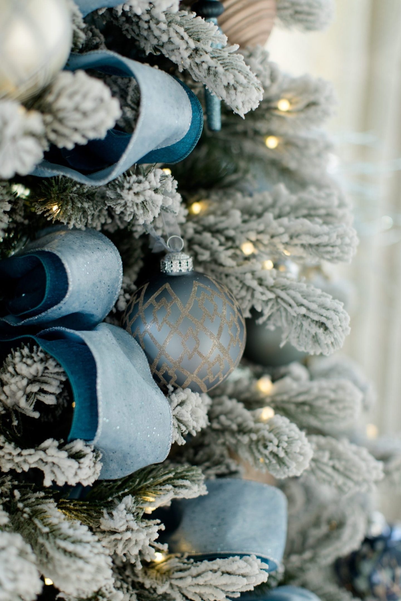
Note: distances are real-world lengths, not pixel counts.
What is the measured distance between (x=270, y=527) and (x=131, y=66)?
0.43 metres

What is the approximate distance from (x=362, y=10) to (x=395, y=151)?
0.36 meters

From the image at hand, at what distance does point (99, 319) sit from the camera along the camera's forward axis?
36cm

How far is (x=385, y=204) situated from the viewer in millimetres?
1136

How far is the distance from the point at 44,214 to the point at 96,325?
0.34 feet

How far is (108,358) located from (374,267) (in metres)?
0.99

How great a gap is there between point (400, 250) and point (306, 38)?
1.95 ft

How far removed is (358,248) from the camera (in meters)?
1.18

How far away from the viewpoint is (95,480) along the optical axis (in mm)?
389

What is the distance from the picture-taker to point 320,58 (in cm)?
109

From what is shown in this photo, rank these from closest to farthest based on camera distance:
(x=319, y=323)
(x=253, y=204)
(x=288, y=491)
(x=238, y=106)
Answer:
1. (x=238, y=106)
2. (x=319, y=323)
3. (x=253, y=204)
4. (x=288, y=491)

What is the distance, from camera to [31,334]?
1.12 feet

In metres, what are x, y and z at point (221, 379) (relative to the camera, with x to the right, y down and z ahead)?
(0.02, 0.07, 0.39)

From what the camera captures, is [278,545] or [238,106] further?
[278,545]

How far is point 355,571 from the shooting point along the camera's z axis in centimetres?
72

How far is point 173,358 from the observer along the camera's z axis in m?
0.36

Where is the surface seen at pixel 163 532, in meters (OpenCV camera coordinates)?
(-0.04, 0.24, 0.44)

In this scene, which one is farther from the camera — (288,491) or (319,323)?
(288,491)

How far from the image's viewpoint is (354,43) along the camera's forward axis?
109 cm

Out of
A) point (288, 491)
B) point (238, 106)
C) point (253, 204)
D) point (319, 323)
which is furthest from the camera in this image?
point (288, 491)

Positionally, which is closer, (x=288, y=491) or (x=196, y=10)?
(x=196, y=10)

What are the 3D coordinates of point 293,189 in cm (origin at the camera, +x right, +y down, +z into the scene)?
(13, -15, 59)

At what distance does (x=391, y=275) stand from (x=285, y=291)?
2.92ft
